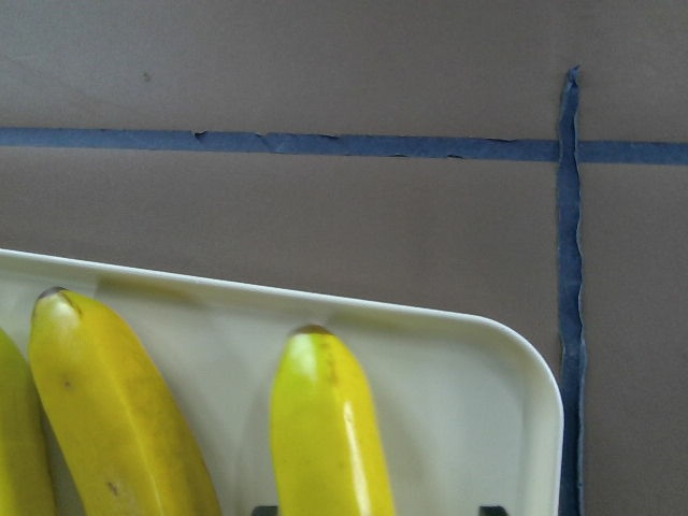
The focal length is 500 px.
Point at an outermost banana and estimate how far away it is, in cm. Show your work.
Location: (328, 430)
Edges: (270, 431), (376, 418)
Size in the image = √((376 − 270)² + (431 − 418)²) = 107 px
Actual size ≈ 3.6 cm
Depth = focal length × actual size / size in the image = 500 × 3.6 / 107 = 16.8 cm
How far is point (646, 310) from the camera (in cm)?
19.3
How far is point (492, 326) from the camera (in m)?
0.187
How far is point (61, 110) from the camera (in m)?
0.246
